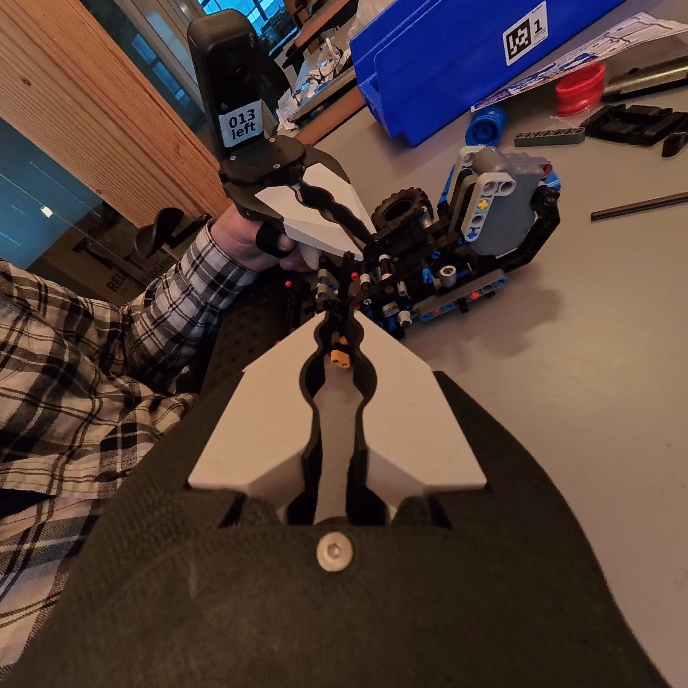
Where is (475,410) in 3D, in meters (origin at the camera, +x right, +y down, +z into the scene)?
(0.035, 0.018, 0.082)

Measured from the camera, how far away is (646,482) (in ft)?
0.39

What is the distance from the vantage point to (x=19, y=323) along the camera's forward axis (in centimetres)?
25.1

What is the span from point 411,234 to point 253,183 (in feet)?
0.48

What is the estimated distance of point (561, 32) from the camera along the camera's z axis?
0.31 m

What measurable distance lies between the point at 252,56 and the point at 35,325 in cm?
28.2

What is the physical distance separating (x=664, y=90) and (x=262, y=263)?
0.35 meters

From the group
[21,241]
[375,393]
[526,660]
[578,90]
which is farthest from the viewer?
[21,241]

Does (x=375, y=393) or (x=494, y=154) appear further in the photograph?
(x=494, y=154)

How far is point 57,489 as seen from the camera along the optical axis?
19.2 cm

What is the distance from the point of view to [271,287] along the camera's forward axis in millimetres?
343

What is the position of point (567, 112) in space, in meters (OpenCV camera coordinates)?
(0.184, -0.192, 0.254)

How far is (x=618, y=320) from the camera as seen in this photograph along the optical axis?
15.5 centimetres

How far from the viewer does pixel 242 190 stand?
0.792 feet

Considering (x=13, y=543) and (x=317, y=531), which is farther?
(x=13, y=543)

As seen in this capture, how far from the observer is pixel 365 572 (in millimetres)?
47

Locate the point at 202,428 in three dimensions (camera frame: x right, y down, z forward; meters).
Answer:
(-0.035, 0.021, 0.075)

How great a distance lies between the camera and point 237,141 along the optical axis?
25.7 centimetres

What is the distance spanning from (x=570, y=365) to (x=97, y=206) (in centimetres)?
365.1

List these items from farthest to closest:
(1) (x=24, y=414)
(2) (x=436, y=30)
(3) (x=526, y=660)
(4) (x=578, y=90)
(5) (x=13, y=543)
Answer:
(2) (x=436, y=30)
(4) (x=578, y=90)
(1) (x=24, y=414)
(5) (x=13, y=543)
(3) (x=526, y=660)

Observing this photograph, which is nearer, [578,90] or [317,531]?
[317,531]

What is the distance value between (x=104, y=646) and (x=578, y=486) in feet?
0.52

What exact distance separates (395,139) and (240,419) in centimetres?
47.2
